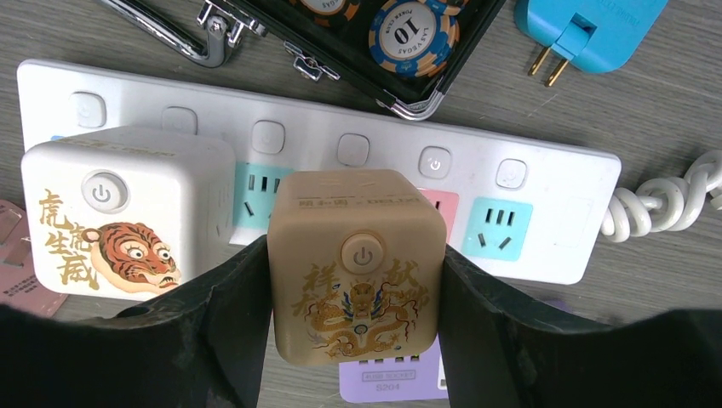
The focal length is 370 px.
the tan cube plug located at [357, 229] → the long white power strip located at [519, 190] length ... 12.2 cm.
closest to lens, the tan cube plug located at [357, 229] or the long white power strip ... The tan cube plug.
the tan cube plug located at [357, 229] real width ... 5.3 cm.
